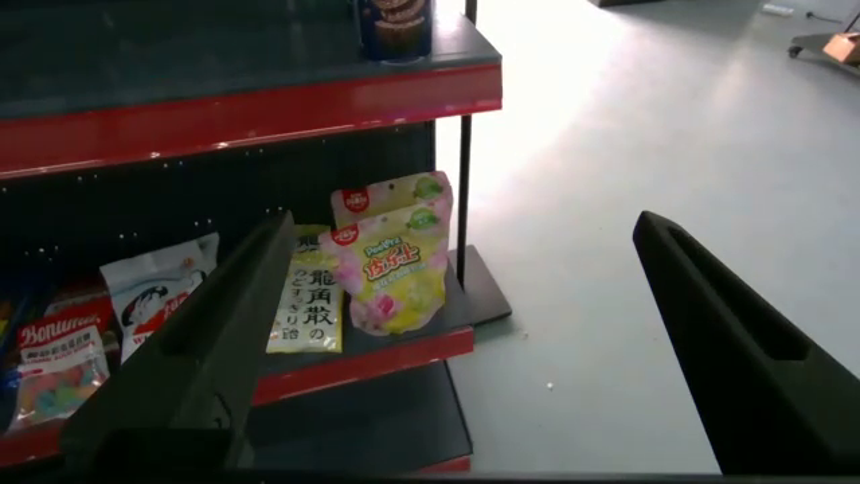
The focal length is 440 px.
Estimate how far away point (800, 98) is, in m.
2.40
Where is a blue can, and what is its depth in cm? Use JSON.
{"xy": [395, 20], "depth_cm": 34.9}
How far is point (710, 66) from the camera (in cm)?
266.5
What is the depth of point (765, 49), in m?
2.86
